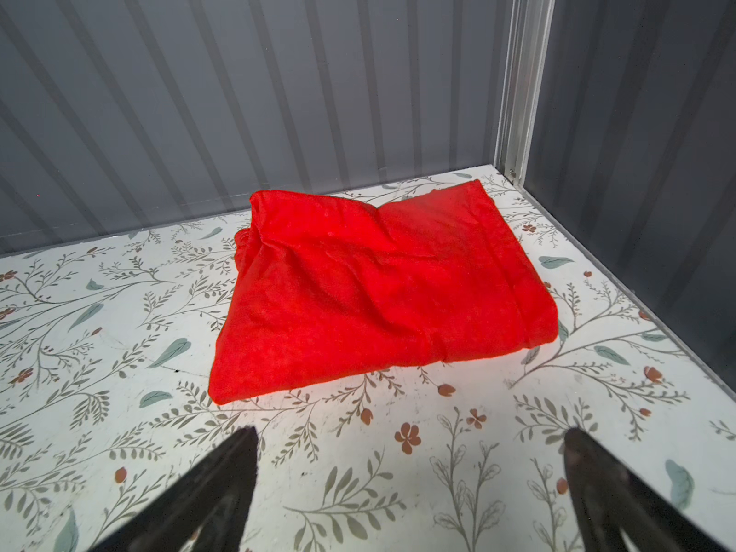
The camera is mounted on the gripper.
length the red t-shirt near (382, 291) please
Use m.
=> 0.238 metres
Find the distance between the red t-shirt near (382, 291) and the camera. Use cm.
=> 23.8 centimetres
